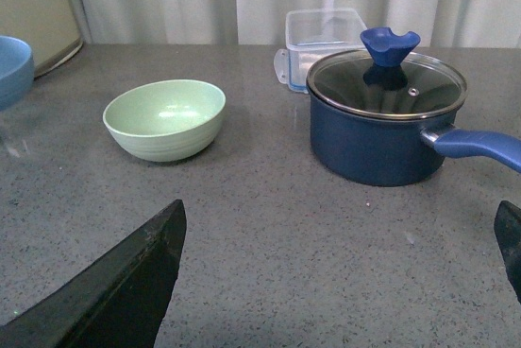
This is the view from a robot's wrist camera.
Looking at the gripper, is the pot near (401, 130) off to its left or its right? right
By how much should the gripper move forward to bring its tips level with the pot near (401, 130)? 22.4 centimeters
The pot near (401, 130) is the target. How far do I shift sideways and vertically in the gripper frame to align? right: 8.3 centimeters and down: 10.8 centimeters
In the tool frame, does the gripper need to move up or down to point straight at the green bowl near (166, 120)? down
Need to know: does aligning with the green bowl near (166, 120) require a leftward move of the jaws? yes
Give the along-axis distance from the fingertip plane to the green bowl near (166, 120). 34.8 centimeters
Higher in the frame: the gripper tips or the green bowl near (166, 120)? the green bowl near (166, 120)
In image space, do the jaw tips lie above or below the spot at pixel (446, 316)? above
